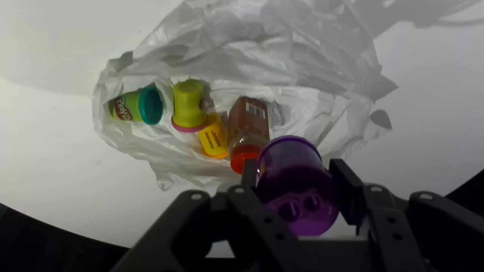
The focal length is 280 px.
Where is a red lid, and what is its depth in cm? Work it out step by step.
Pixel: (246, 151)
Endpoints: (231, 167), (254, 144)
Size in pixels = √((254 − 231)² + (167 − 144)²) = 33 px
Physical size ≈ 3.9 cm
Distance = focal length × physical size / size in pixels = 280 × 3.9 / 33 = 33.1 cm
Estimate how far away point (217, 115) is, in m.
0.398
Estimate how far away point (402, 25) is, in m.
0.323
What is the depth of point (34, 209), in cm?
64.6
